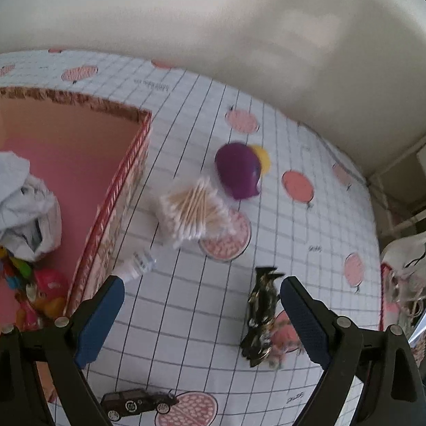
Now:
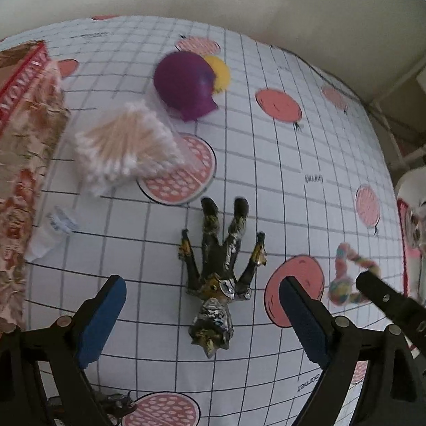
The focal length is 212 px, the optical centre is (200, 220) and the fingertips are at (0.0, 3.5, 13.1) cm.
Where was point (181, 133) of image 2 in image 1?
[230, 208]
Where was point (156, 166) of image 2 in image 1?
[216, 233]
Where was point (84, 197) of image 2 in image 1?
[166, 247]
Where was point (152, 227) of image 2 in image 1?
[206, 275]
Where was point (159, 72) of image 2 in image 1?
[222, 157]
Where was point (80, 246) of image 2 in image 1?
[154, 281]
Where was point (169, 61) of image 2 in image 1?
[232, 151]
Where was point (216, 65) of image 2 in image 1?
[262, 156]
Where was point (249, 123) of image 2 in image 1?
[275, 202]
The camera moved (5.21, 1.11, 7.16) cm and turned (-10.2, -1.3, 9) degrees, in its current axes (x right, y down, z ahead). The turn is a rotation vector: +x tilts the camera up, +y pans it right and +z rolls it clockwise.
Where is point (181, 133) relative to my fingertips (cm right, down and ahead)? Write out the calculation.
Same point in image 1: (230, 208)
Lens distortion: small
Corrected for the turn = (230, 208) rotated by (10.2, 1.3, -9) degrees = (230, 164)
Parallax in x = 230 - 181 = 49 px
Pixels from centre = 230 - 200 = 30 px
Depth = (focal length * move right - pixels from centre * move ahead) / parallax = (212 * 5.21 - 30 * 7.16) / 49 = (1104.52 - 214.8) / 49 = 889.72 / 49 = 18.2 cm
Right of the camera ~ -1.8 cm
Down from the camera ~ -7.9 cm
From the fingertips = (right, down, depth) - fingertips = (-1.8, -7.9, 18.2) - (0.0, 3.5, 13.1) = (-1.8, -11.4, 5.1) cm
Between the fingers? no
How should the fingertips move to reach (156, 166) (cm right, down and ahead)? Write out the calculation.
Same point in image 1: (216, 233)
Lens distortion: small
Corrected for the turn = (216, 233) rotated by (10.2, 1.3, -9) degrees = (220, 192)
Parallax in x = 220 - 156 = 64 px
Pixels from centre = 220 - 200 = 20 px
Depth = (focal length * move right - pixels from centre * move ahead) / parallax = (212 * 5.21 - 20 * 7.16) / 64 = (1104.52 - 143.2) / 64 = 961.32 / 64 = 15.0 cm
Right of the camera = (x - centre x) * depth / focal length = (156 - 200) * 15.0 / 212 = -3.1 cm
Down from the camera = (y - centre y) * depth / focal length = (166 - 220) * 15.0 / 212 = -3.8 cm
From the fingertips = (right, down, depth) - fingertips = (-3.1, -3.8, 15.0) - (0.0, 3.5, 13.1) = (-3.1, -7.3, 1.9) cm
Between the fingers? no
